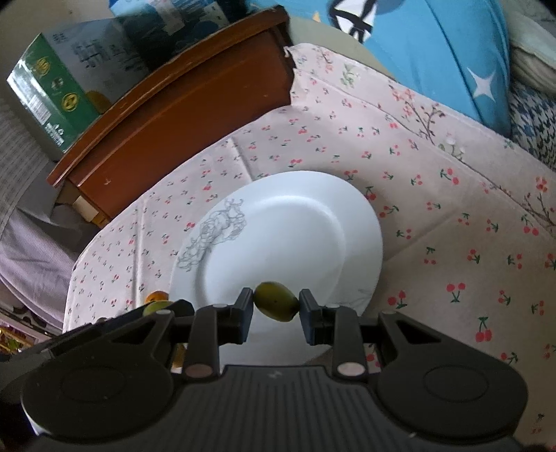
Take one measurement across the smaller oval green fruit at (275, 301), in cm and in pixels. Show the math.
Real size ≈ 2.0 cm
Endpoints: (266, 316), (285, 286)
Size in pixels = √((285 − 266)² + (316 − 286)²) = 36 px
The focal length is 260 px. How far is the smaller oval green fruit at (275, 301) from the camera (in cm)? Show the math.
Distance from the camera = focal length × real size / size in pixels = 260 × 2.0 / 36 = 14.4 cm
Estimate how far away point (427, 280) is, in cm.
16.0
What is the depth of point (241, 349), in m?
0.182
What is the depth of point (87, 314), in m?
0.322
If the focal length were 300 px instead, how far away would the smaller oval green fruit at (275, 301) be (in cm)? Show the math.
Distance from the camera = focal length × real size / size in pixels = 300 × 2.0 / 36 = 16.7 cm
